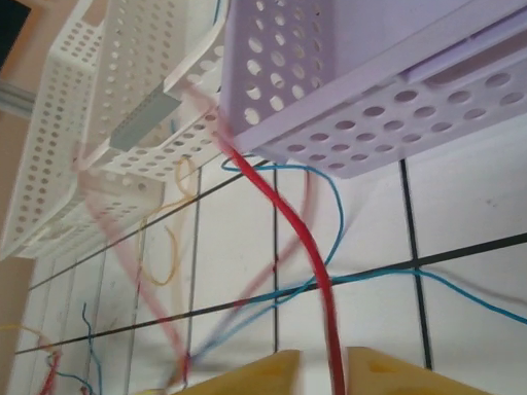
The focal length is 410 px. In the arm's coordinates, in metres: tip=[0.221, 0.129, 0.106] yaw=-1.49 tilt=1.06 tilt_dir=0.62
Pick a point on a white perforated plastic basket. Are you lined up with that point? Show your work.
White perforated plastic basket: at (49, 220)
Going straight down, the gripper lands at: (493, 370)
Gap right in the picture ≈ -0.358 m
Gap up in the picture ≈ 0.141 m
Picture right, in the arm's axes = (cos(yaw), sin(yaw)) = (cos(-1.49), sin(-1.49)) = (0.081, -0.997)
Picture up, in the arm's axes = (-sin(yaw), cos(yaw)) = (0.997, 0.081)
Move = gap right × picture right + gap up × picture up = -0.358 × (0.081, -0.997) + 0.141 × (0.997, 0.081) = (0.112, 0.368) m
Goal = tip + move = (0.221, 0.129) + (0.112, 0.368) = (0.333, 0.497) m
Distance to move = √(0.112² + 0.368²) = 0.385 m
Lined up (within 0.02 m)? 0.385 ≥ 0.02, so no
